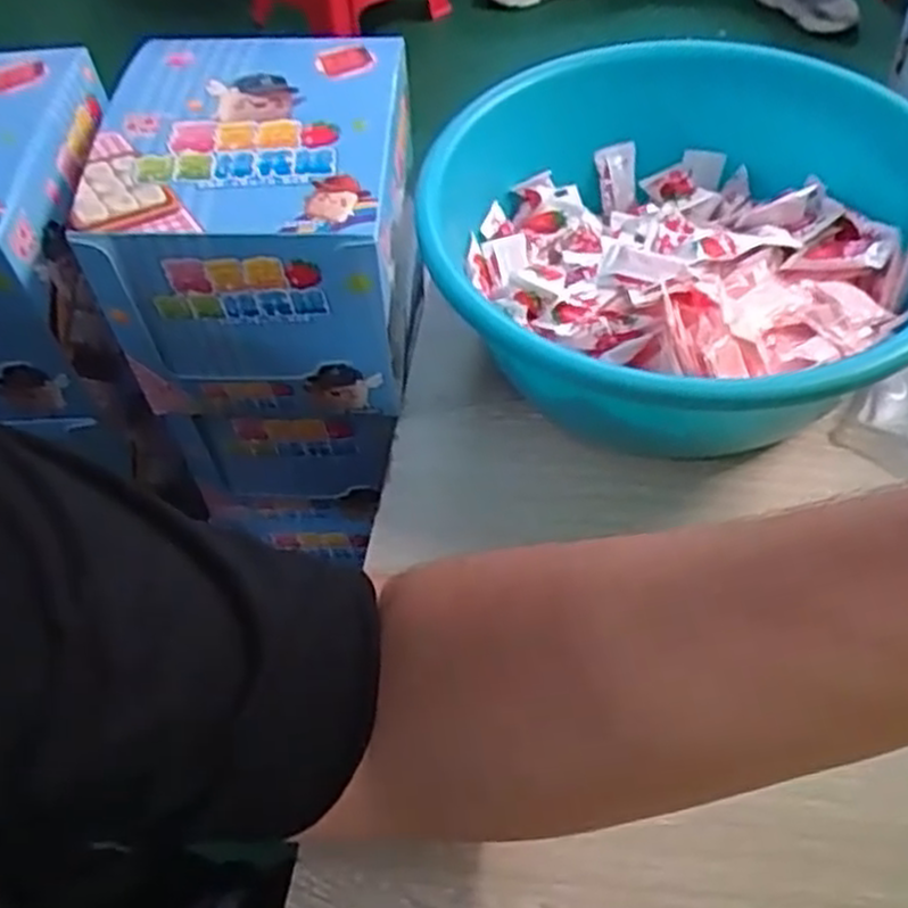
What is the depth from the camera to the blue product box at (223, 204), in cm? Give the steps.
Edges: (242, 38), (242, 413)
Real size across the line of sight ≈ 20.6 cm
Size in pixels = 413 - 38 = 375 px
Focal length ≈ 890 px
Distance = focal length * real size / size in pixels = 890 * 20.6 / 375 = 48.9 cm
